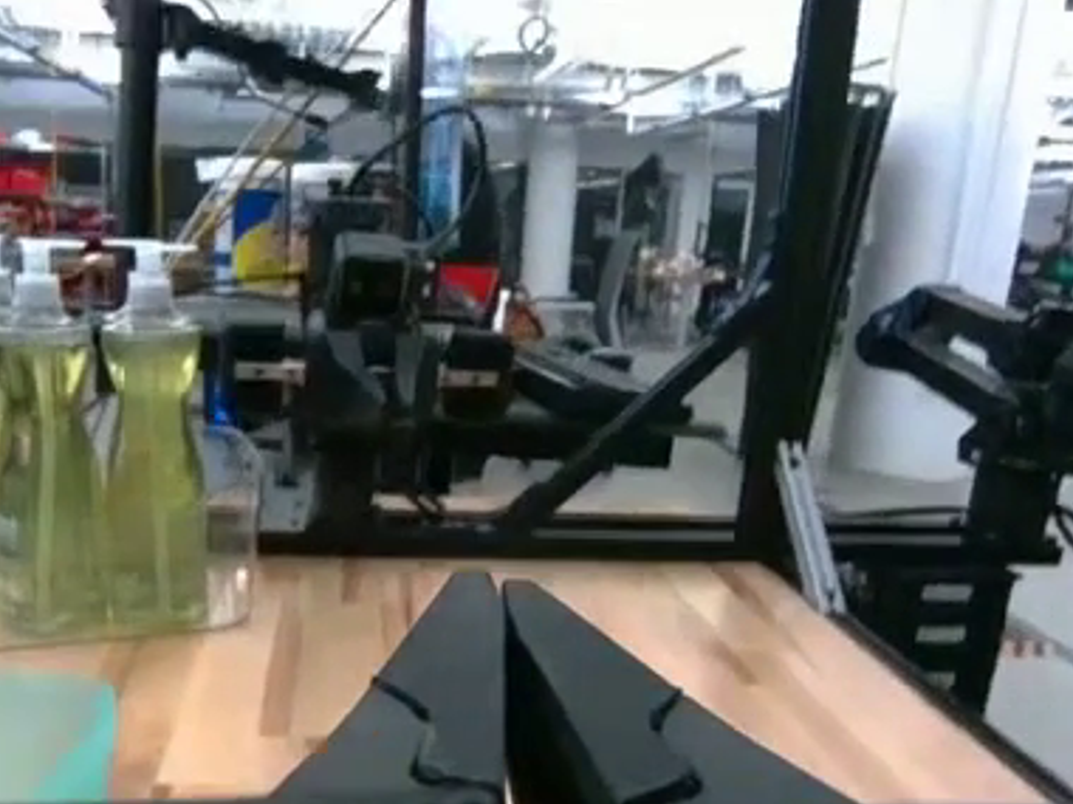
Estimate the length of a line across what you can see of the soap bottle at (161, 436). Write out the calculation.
True size ~ 4.2 cm
Opposite edges: (113, 438), (195, 435)
Size in pixels = sqrt((195 - 113)**2 + (438 - 435)**2) = 82 px
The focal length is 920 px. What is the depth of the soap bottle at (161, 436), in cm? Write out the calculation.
Depth = focal length * true size / size in pixels = 920 * 4.2 / 82 = 47.1 cm
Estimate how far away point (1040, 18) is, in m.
3.03
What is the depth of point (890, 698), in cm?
45.0
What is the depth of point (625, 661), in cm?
8.2
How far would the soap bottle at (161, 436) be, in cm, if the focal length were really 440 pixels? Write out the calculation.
Depth = focal length * true size / size in pixels = 440 * 4.2 / 82 = 22.5 cm
